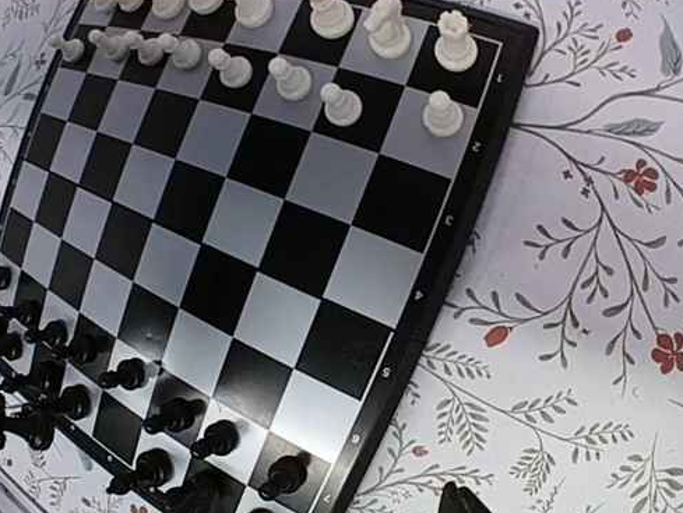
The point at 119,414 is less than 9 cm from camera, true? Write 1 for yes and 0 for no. 0
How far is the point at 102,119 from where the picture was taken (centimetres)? ~23.6 cm
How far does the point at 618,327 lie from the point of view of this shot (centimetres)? ~17.6 cm
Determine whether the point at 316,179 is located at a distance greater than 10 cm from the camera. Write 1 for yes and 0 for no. 1
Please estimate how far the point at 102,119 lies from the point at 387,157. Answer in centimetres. ~16.2 cm
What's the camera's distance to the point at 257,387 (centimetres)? ~20.1 cm
